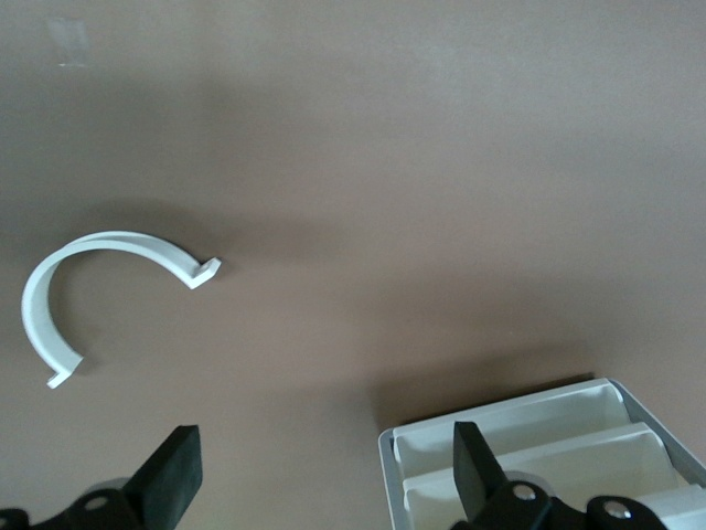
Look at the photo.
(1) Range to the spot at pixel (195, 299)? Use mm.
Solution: Somewhere near 398 mm.
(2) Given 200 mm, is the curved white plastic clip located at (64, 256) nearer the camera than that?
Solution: No
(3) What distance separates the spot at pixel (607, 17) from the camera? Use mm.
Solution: Somewhere near 333 mm.
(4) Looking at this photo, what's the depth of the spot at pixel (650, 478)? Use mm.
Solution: 414 mm or so.
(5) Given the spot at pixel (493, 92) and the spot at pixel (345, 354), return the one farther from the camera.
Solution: The spot at pixel (345, 354) is the more distant one.
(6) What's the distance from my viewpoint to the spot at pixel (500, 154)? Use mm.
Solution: The camera is 369 mm from the spot at pixel (500, 154).
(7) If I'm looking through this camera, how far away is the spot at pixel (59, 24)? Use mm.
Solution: It's about 298 mm away.
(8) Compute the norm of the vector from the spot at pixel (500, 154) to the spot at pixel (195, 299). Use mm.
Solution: 304 mm
